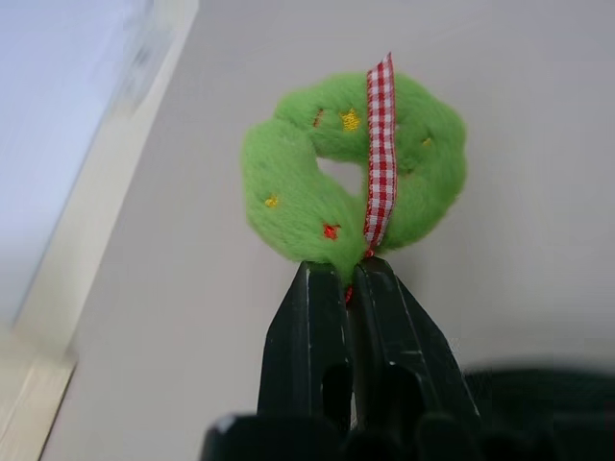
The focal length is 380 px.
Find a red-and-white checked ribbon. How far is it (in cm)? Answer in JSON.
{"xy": [381, 145], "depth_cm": 9.8}
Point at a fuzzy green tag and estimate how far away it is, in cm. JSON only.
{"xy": [289, 192], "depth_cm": 9.7}
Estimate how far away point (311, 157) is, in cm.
10.4
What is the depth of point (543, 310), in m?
0.128
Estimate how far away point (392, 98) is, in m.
0.100
